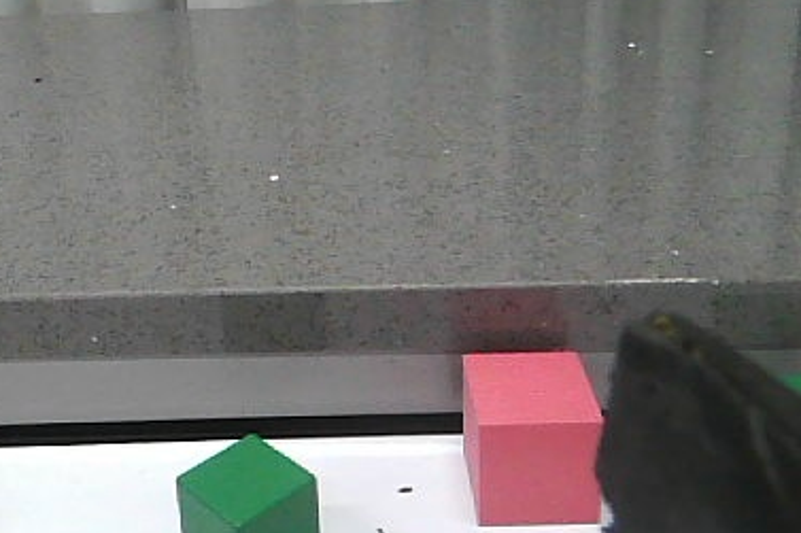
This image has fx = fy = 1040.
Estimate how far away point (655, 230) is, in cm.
60.6
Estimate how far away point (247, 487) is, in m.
0.481
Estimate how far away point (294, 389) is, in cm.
58.7
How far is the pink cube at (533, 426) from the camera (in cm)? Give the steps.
True span ≈ 8.3 cm
Edges: (533, 353), (533, 523)
Span in the image = 523 − 353 = 170 px
Distance from the camera = focal length × true span / span in the image = 1040 × 8.3 / 170 = 50.8 cm
